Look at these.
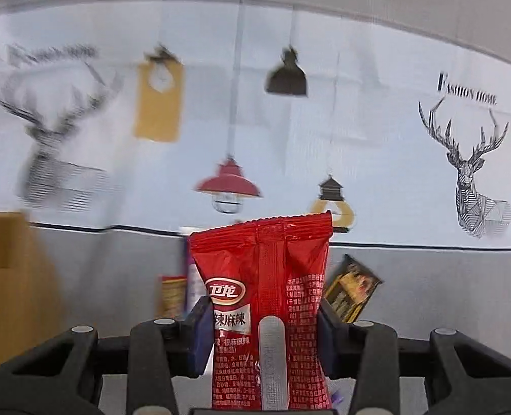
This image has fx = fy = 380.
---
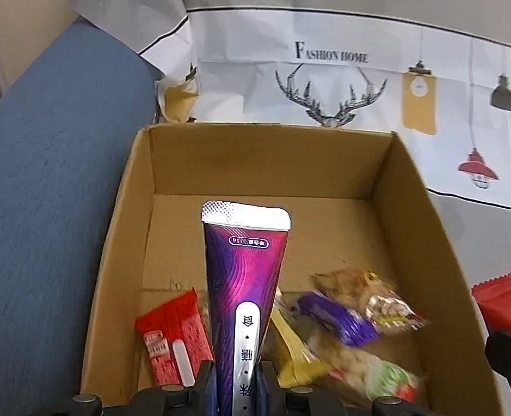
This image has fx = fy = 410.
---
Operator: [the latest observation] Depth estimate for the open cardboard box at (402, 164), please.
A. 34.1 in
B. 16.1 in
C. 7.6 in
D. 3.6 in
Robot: B
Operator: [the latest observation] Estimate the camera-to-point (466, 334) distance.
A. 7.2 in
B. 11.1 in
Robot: B
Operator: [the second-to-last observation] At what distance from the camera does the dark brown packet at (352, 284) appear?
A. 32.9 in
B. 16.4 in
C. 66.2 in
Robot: B
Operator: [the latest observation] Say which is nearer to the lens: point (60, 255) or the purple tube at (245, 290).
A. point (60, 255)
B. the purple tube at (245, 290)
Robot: B
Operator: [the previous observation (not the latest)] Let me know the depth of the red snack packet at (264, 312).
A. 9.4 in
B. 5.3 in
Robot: B
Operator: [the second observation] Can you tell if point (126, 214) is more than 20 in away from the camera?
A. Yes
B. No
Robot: B
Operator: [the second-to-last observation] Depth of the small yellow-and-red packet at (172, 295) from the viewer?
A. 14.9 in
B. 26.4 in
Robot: A
